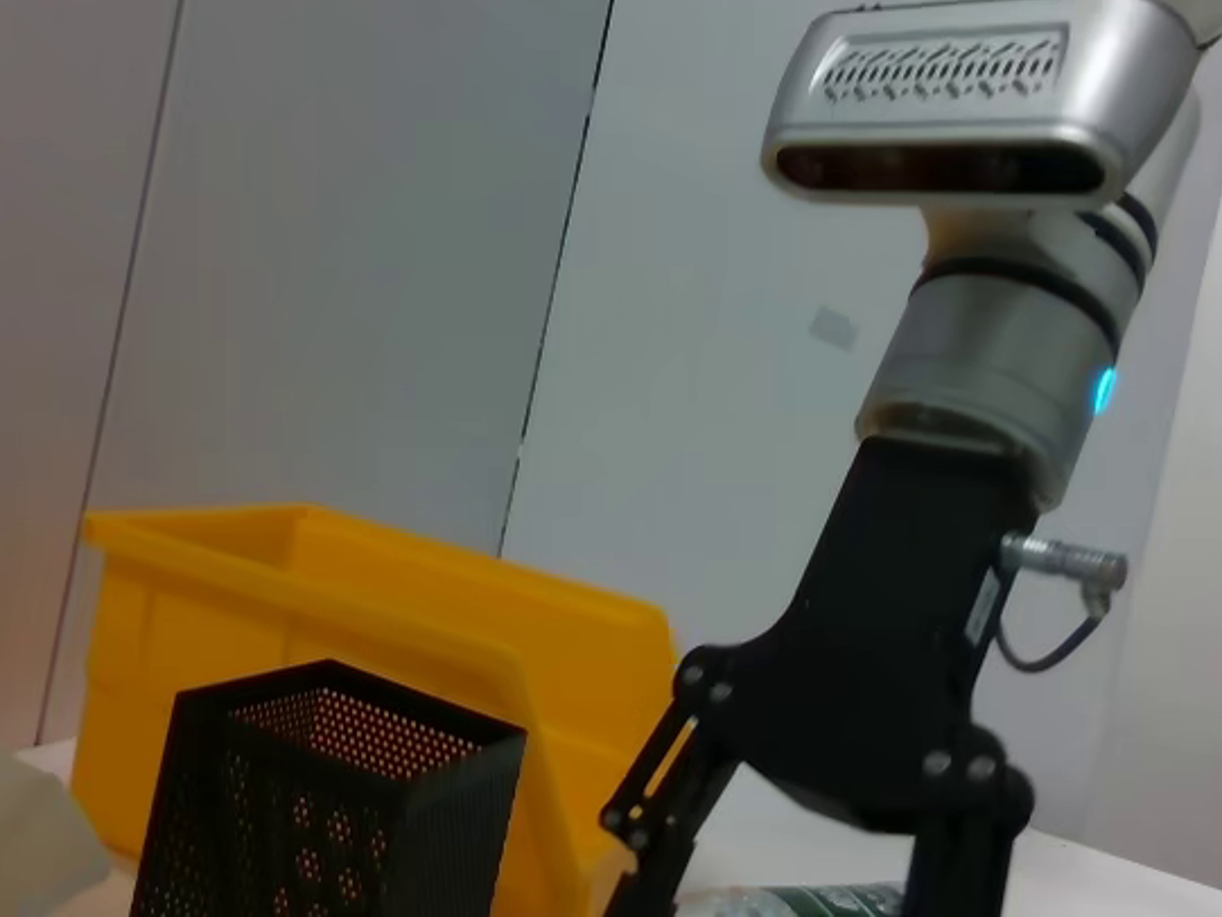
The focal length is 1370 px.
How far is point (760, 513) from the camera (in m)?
0.928
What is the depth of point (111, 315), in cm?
59.0
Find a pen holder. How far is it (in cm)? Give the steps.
Position in the image: (324, 807)
Edges: (156, 789), (516, 789)
Apparent size = 516 - 156 = 360 px
Actual size ≈ 9.4 cm
Depth = focal length · actual size / apparent size = 1370 · 9.4 / 360 = 35.8 cm
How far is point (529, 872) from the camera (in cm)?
42.9
